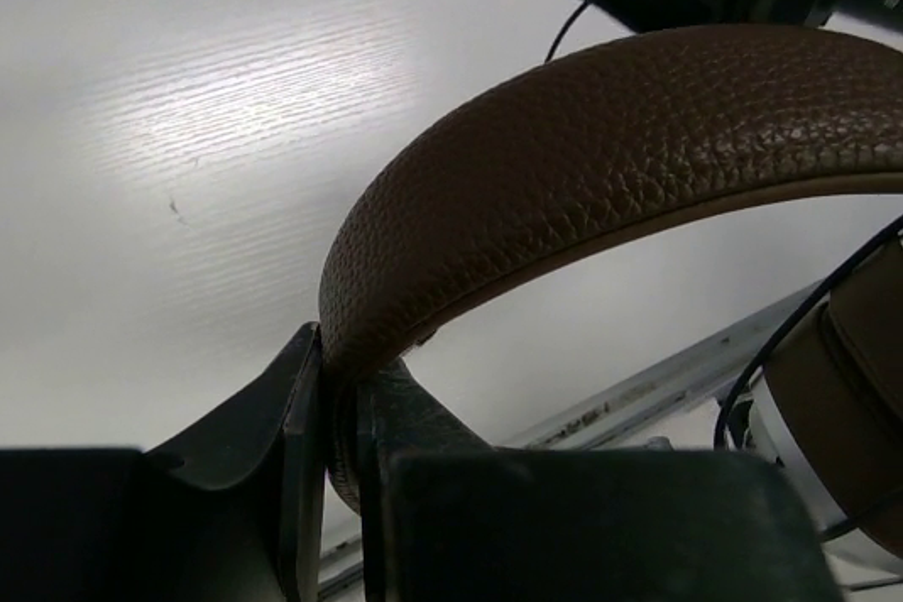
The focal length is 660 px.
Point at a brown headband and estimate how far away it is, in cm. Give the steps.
Pixel: (633, 137)
Opposite edges: (325, 354), (870, 42)
Apparent size = √((870 − 325)² + (354 − 42)²) = 628 px
Actual size ≈ 9.1 cm
Distance from the camera = focal length × actual size / apparent size = 660 × 9.1 / 628 = 9.6 cm
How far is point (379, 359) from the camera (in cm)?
10.5
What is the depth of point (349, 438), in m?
0.116
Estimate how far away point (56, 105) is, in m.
0.335
